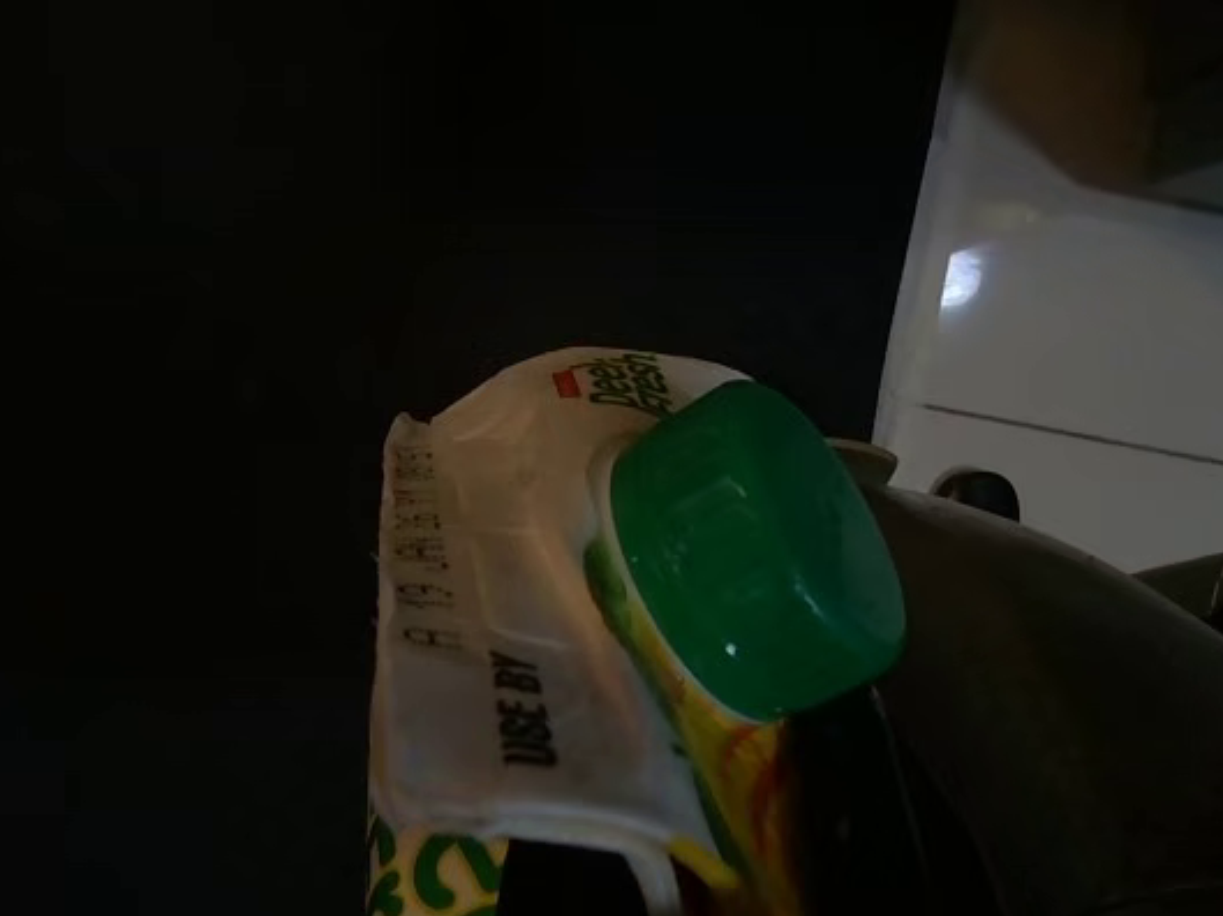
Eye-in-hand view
1. Camera-to-carton located at [544, 697] range, in centimeters? Answer in JSON.
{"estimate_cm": 6.7}
2. Not the length, the width: how wide is the green cap located at [743, 553], in centimeters? Answer in JSON.
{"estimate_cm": 1.9}
